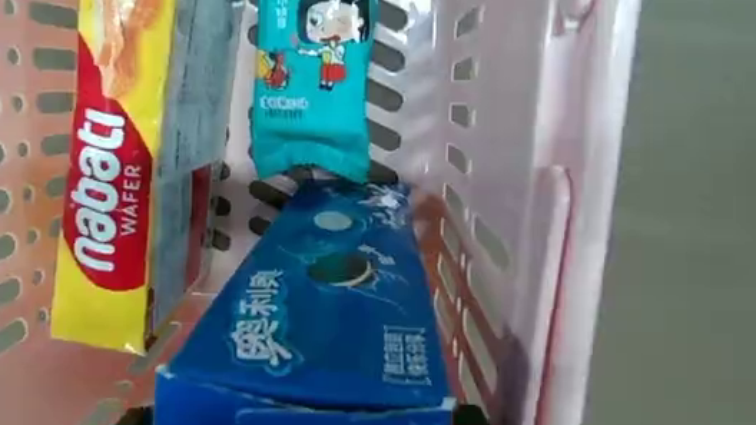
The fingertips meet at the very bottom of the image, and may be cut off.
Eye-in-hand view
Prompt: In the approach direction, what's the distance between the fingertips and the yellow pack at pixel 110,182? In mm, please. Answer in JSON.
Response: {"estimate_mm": 32}

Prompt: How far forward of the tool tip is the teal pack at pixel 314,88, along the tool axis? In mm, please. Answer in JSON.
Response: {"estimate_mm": 83}

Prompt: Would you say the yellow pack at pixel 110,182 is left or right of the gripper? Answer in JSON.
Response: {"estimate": "left"}

